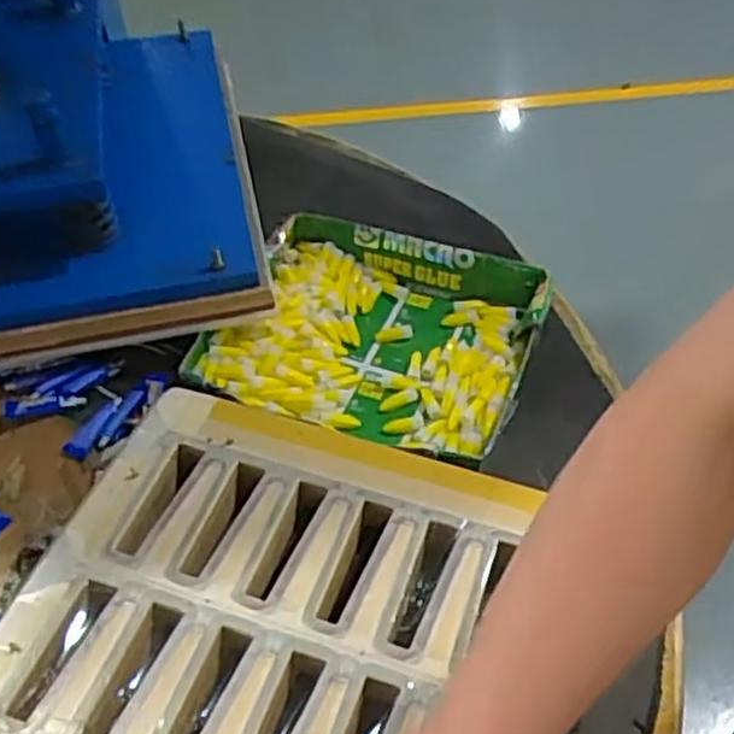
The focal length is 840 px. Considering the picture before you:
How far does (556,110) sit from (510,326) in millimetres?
1807

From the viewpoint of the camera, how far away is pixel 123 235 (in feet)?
2.314

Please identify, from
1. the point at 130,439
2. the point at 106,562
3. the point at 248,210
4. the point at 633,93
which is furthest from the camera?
the point at 633,93

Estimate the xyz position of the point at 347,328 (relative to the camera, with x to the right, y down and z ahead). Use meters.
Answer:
(-0.016, -0.033, 0.736)

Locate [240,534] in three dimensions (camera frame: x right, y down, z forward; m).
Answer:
(-0.086, 0.114, 0.572)

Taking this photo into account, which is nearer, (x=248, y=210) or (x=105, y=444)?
(x=105, y=444)

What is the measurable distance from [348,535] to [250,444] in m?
0.108

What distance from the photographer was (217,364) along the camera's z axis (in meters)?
0.690

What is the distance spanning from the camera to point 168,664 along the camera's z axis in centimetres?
51.6

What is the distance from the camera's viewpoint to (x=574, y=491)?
35.2 centimetres

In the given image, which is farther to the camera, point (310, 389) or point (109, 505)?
point (310, 389)

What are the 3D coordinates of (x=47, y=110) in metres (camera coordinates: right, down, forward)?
(-0.227, -0.182, 0.626)

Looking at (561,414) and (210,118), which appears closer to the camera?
(561,414)

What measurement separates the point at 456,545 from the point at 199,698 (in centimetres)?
18.9

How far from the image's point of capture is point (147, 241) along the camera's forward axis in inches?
28.05

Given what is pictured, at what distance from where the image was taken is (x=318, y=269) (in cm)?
77.5

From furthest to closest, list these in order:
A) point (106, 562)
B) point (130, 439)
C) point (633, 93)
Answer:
point (633, 93) → point (130, 439) → point (106, 562)

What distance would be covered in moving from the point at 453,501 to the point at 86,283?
33.8 cm

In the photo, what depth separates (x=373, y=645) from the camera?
20.22 inches

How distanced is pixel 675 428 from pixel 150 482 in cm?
40.3

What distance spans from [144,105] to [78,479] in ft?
1.193

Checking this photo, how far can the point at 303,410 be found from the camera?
667mm

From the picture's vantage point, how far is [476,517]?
57.1cm
